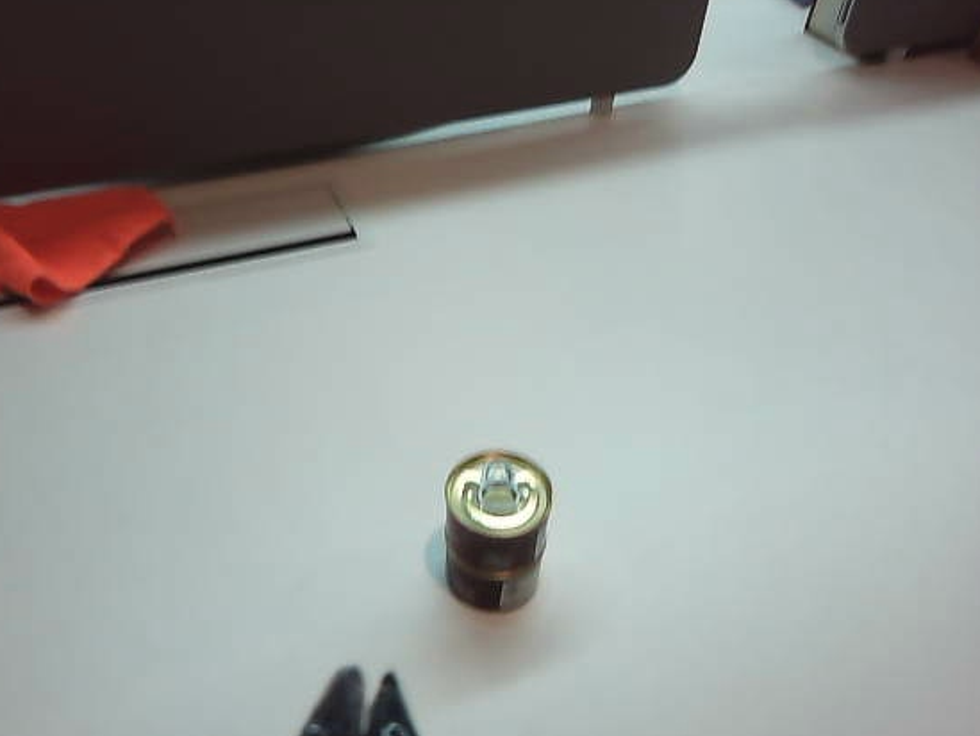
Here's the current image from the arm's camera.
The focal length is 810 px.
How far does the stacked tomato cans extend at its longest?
0.086 m
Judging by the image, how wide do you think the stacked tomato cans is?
0.051 m
